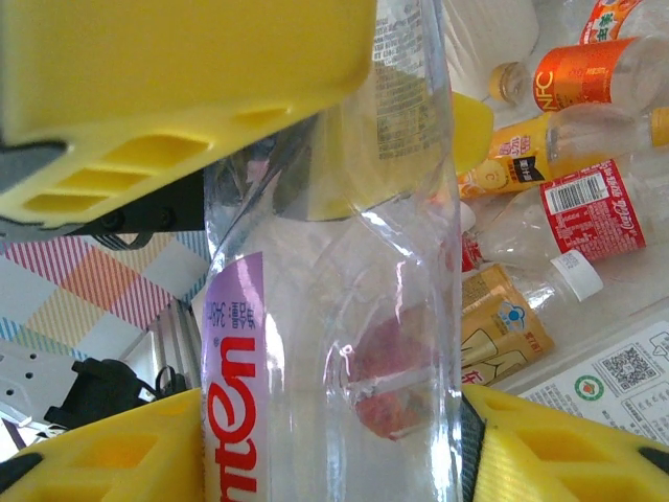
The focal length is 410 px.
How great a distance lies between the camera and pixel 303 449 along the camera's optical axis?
68 mm

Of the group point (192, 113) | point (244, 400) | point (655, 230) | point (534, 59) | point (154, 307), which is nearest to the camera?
point (192, 113)

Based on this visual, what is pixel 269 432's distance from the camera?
0.068 metres

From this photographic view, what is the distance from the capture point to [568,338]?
0.272 m

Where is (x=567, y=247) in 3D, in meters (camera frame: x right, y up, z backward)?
(0.156, 0.003, -0.268)

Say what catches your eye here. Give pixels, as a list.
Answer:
- clear purple-labelled bottle (314, 356)

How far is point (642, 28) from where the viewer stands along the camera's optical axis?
33.1 centimetres

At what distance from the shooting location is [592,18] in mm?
372

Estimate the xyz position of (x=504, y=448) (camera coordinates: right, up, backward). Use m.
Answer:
(0.028, -0.031, -0.064)

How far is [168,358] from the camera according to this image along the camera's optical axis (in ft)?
2.068

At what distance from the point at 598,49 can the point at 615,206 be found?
0.528ft

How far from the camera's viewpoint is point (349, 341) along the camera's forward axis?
0.239 ft

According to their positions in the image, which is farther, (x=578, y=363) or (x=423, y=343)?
(x=578, y=363)

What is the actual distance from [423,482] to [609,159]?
27.5 cm

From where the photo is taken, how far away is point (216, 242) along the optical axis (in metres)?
0.078

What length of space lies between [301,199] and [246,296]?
20 millimetres

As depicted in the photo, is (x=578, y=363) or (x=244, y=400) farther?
(x=578, y=363)

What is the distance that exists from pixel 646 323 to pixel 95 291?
73.2cm
